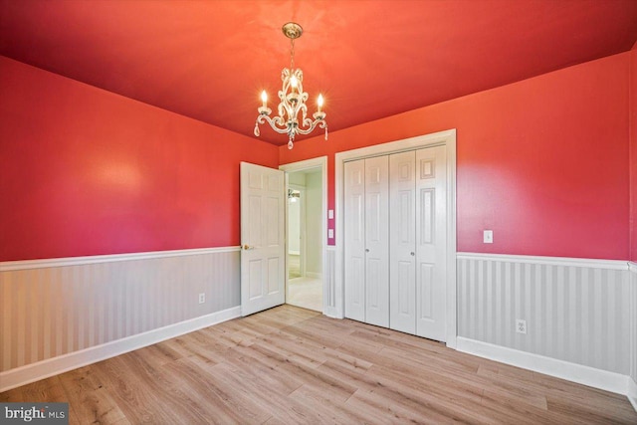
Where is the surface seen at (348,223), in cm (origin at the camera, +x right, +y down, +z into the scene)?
(41, 15, 363)

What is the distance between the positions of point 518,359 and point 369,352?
51.1 inches

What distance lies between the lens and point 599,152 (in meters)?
2.12

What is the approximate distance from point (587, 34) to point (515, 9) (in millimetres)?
688

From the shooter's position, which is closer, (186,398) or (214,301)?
(186,398)

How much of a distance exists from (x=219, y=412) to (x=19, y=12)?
113 inches

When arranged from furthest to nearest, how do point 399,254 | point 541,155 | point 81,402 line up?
point 399,254 > point 541,155 > point 81,402

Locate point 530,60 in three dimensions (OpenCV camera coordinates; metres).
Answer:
(1.68, -1.21, 2.14)

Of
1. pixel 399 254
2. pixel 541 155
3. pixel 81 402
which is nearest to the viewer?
pixel 81 402

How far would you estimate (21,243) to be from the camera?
218cm

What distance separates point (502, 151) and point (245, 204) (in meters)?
3.02

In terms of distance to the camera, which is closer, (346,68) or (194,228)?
(346,68)

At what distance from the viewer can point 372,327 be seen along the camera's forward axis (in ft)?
10.8

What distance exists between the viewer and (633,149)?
1.98 meters

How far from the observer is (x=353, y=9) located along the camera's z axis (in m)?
1.65

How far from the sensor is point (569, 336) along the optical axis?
2.21 m

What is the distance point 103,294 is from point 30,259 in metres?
0.63

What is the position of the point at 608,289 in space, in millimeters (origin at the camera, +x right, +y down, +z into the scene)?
(2235, 590, 2086)

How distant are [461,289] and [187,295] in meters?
3.07

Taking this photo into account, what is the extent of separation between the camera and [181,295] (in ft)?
10.5

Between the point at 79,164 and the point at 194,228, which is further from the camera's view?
the point at 194,228

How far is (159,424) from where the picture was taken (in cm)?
175

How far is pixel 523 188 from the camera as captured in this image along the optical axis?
244cm
